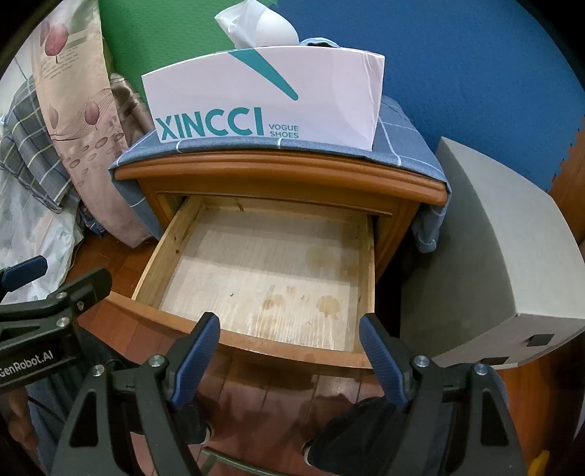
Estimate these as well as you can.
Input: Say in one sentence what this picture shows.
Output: A gripper with two dark fingers is in front of a small wooden table with its empty drawer pulled open and a white shoe box on top.
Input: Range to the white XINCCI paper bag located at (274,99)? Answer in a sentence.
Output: The camera is 19.6 cm from the white XINCCI paper bag located at (274,99).
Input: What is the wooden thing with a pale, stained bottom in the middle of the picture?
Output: It is an open, empty drawer.
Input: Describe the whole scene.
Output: A wooden table with a blue cloth and a white XINCCI box on top stands on a reddish-brown floor, with its empty drawer open. Fabrics hang on the left, a large grey-white object sits on the right, and the wall behind is green and blue. Black gripper parts with blue-grey tips reach in from the bottom and left, and someone's legs and shoes are partly visible below.
